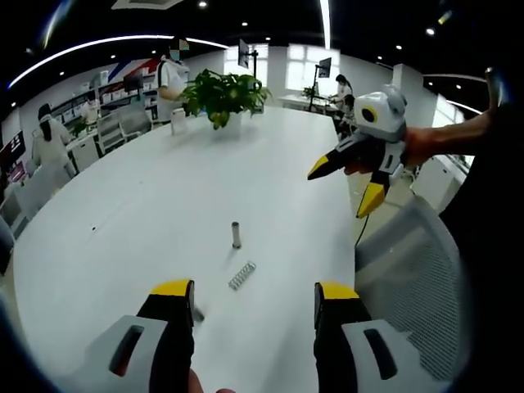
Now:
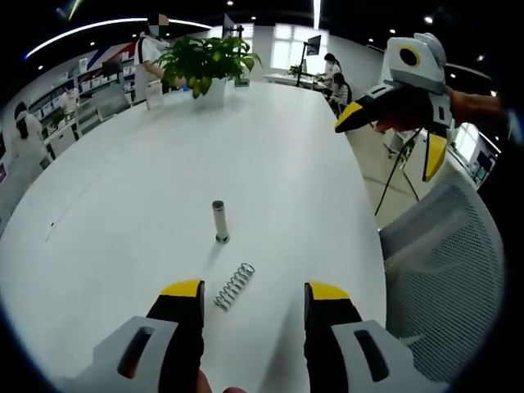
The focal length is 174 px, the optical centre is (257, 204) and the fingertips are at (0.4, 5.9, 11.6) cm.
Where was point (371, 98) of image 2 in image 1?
[337, 152]
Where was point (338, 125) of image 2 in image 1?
[310, 174]
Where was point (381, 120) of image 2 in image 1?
[347, 167]
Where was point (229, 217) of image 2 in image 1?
[242, 233]
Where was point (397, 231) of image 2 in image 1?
[368, 248]
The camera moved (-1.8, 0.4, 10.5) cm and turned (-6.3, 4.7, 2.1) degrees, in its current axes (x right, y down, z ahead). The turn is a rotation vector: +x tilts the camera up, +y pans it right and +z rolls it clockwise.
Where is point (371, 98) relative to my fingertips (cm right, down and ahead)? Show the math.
Match in image 1: (337, 152)
Lens distortion: too large to triangulate
Depth by eye ~ 14.7 cm
Right of the camera ~ 13.7 cm
Down from the camera ~ -12.8 cm
From the fingertips = (right, down, depth) - fingertips = (13.7, -12.8, 14.7) - (0.4, 5.9, 11.6) = (13.3, -18.7, 3.1) cm
Between the fingers? no
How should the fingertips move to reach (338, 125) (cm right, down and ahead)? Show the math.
Match in image 1: (310, 174)
Lens distortion: too large to triangulate
Depth by eye ~ 16.9 cm
Right of the camera ~ 9.3 cm
Down from the camera ~ -9.0 cm
From the fingertips = (right, down, depth) - fingertips = (9.3, -9.0, 16.9) - (0.4, 5.9, 11.6) = (8.9, -14.9, 5.3) cm
Between the fingers? no
